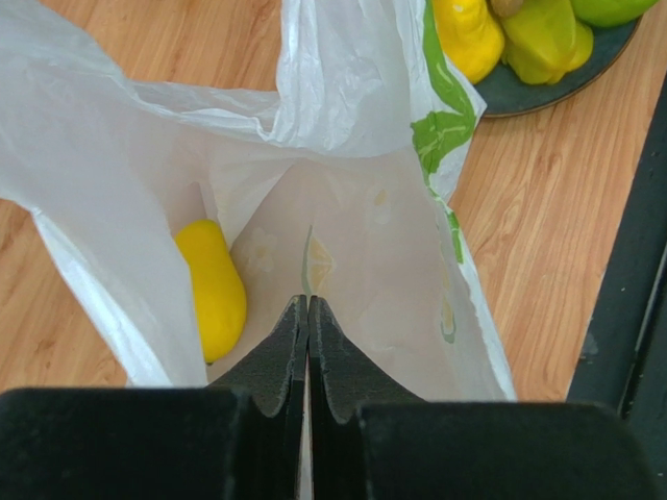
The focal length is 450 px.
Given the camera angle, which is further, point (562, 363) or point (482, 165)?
point (482, 165)

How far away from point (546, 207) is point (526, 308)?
8.1 cm

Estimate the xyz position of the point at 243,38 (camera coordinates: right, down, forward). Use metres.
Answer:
(-0.093, -0.218, 0.458)

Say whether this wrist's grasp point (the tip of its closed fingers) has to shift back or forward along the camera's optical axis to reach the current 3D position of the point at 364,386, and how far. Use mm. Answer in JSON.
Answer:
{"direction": "back", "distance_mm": 69}

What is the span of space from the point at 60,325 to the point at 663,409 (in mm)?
524

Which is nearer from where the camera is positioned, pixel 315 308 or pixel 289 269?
pixel 315 308

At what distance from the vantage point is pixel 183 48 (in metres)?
0.47

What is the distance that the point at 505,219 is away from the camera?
0.36m

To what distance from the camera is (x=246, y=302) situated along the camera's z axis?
1.296 feet

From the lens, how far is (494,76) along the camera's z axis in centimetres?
36.6

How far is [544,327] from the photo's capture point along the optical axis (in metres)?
0.34

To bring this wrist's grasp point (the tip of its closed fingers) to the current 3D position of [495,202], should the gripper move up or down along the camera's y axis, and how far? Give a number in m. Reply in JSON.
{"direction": "up", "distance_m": 0.058}

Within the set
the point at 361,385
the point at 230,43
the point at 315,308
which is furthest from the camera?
the point at 230,43

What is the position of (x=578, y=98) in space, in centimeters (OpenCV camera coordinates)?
(19.7, -12.2, 36.9)

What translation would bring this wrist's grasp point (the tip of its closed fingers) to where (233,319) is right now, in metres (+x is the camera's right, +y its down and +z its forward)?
(-0.070, 0.034, 0.198)

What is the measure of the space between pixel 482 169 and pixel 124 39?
41.6 cm

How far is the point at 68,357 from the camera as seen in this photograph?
17.21 inches

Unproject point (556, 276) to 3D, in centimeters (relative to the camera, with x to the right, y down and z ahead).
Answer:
(16.9, 2.0, 34.9)

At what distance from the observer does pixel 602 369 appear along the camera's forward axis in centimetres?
33.6

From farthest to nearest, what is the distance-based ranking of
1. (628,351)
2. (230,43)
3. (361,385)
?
(230,43) > (628,351) > (361,385)

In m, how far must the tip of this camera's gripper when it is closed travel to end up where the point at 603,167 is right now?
0.31

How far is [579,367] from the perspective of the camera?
33.9cm

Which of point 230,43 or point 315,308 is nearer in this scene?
point 315,308

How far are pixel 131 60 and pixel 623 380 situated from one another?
55.3cm

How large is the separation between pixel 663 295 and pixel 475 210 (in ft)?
0.47

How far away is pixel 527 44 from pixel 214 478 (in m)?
0.36

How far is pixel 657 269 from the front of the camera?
33.9cm
